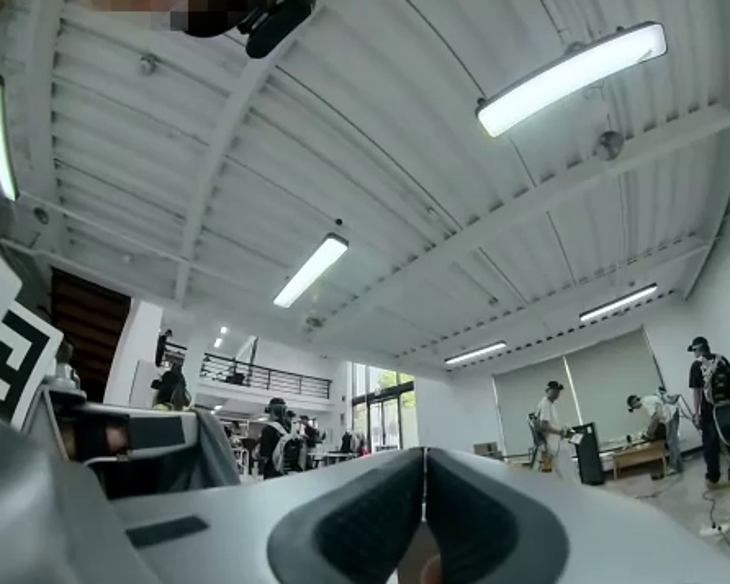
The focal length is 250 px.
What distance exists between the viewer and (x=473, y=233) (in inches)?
78.78

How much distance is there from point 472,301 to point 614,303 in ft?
6.656

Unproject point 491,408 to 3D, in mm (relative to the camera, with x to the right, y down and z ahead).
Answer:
(2572, 2413, 4281)

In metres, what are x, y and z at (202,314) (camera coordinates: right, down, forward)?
(-2.121, 0.238, 3.075)

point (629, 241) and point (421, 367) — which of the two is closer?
point (629, 241)

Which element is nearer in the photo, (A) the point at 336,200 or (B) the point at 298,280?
(A) the point at 336,200

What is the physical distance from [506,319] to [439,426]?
315.4 centimetres

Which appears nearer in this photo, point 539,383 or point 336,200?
point 336,200

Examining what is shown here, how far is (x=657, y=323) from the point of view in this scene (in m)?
2.488

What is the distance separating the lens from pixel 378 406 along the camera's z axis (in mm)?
5760

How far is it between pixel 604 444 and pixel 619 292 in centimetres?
297.2

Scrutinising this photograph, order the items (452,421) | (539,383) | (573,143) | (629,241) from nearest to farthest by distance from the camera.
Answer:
1. (573,143)
2. (629,241)
3. (539,383)
4. (452,421)

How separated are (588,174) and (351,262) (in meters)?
2.259

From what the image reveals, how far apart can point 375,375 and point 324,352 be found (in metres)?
2.495

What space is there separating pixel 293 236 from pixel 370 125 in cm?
120.9

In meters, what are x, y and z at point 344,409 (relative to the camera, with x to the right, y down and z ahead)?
(-0.634, 3.053, 6.114)

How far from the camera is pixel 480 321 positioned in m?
3.608

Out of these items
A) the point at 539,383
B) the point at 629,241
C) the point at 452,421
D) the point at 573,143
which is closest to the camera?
the point at 573,143

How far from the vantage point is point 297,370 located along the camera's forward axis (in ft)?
20.559

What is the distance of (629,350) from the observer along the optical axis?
112.97 inches

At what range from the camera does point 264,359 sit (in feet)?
19.138

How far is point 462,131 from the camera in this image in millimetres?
1436

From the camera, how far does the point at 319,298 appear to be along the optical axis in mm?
3203
